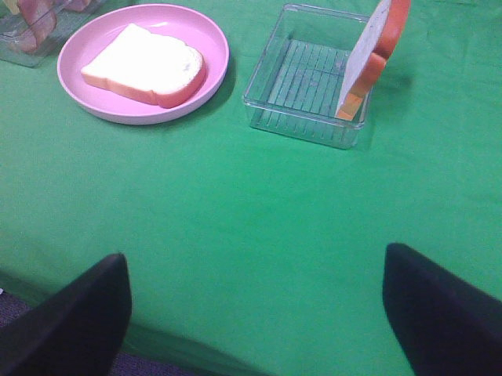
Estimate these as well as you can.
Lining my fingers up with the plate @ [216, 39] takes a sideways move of 0.036 m to the left.
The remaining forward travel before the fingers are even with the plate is 0.435 m.
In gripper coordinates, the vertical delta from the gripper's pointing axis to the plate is 0.054 m up.
